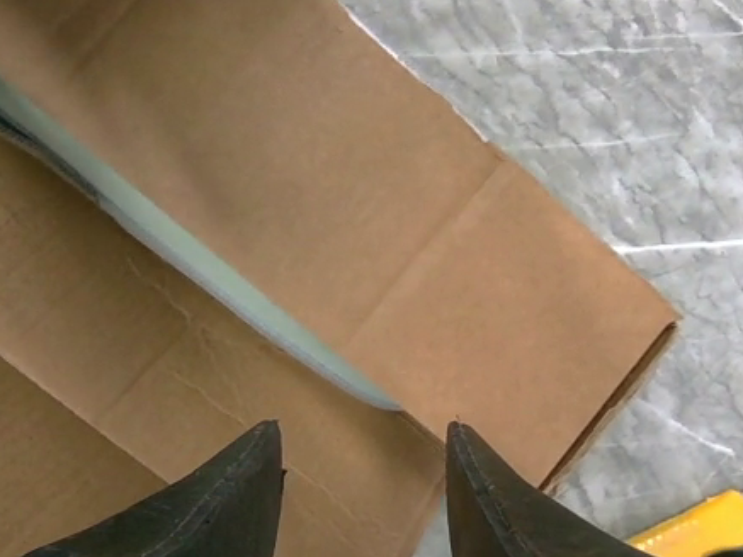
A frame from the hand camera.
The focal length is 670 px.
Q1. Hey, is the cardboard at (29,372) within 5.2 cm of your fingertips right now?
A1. no

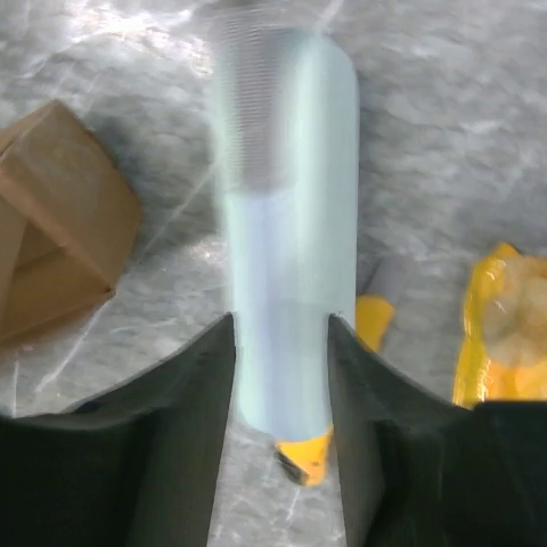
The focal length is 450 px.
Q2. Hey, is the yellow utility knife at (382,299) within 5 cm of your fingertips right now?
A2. no

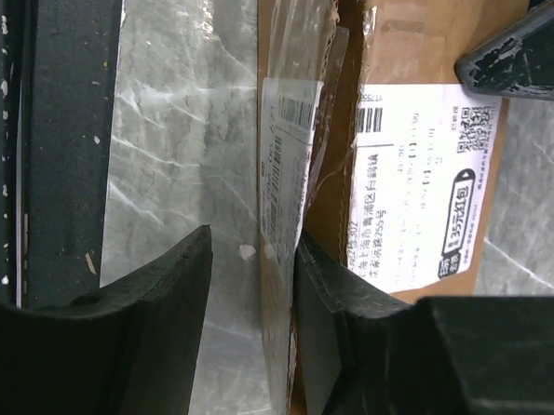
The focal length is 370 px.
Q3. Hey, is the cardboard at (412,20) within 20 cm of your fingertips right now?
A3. yes

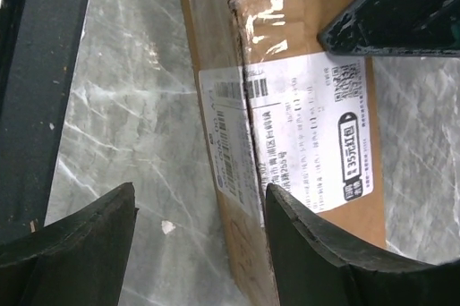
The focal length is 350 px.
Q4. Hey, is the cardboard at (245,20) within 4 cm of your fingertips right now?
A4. no

